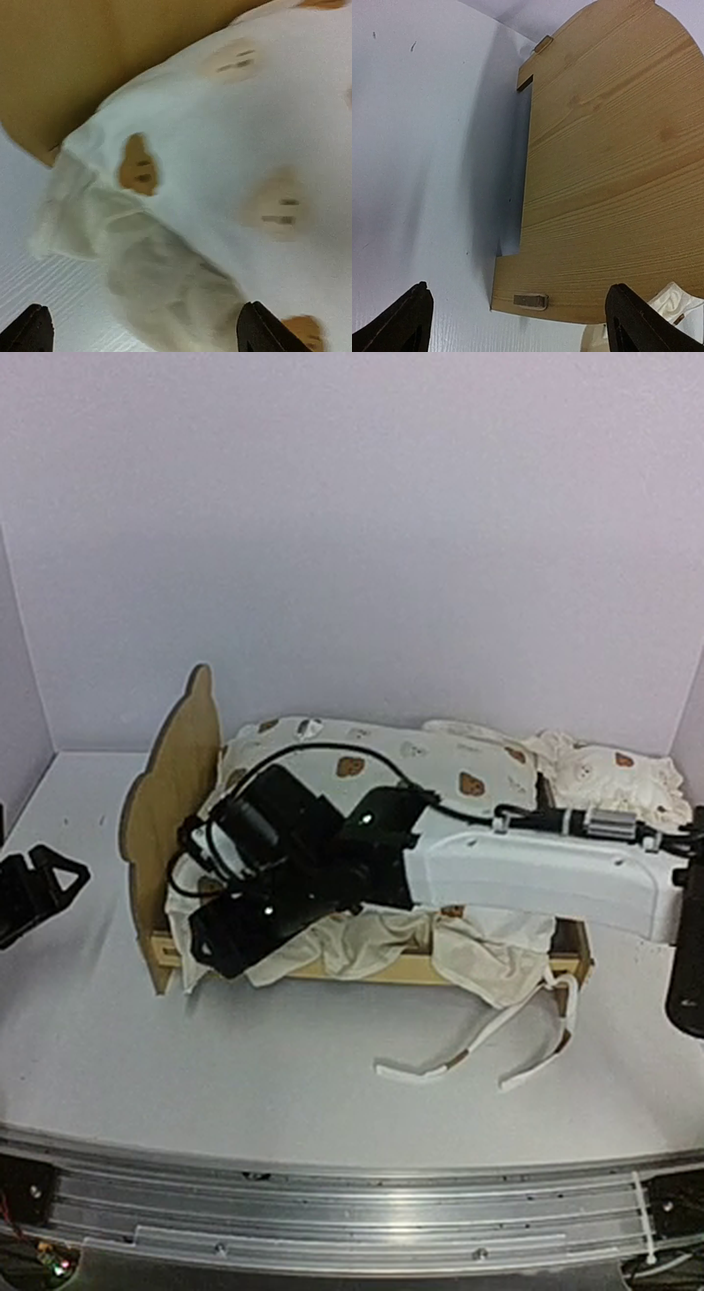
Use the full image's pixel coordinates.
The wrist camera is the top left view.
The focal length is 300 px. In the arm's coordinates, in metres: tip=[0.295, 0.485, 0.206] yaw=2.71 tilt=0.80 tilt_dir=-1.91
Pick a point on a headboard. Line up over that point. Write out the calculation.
Headboard: pixel (102, 26)
Where the gripper would land: (159, 298)
Error right in the image: about -0.026 m
Error up in the image: about 0.151 m
Image right, in the arm's axes = (cos(yaw), sin(yaw)) = (cos(2.71), sin(2.71)) = (-0.908, 0.418)
Image up, in the arm's axes = (-sin(yaw), cos(yaw)) = (-0.418, -0.908)
Move = error right * image right + error up * image up = -0.026 * (-0.908, 0.418) + 0.151 * (-0.418, -0.908) = (-0.040, -0.148) m
Goal = tip + move = (0.295, 0.485) + (-0.040, -0.148) = (0.255, 0.337) m
Length of the move = sqrt((-0.040)^2 + (-0.148)^2) = 0.153 m
Lined up before moving (within 0.02 m)? 0.153 >= 0.02, so no
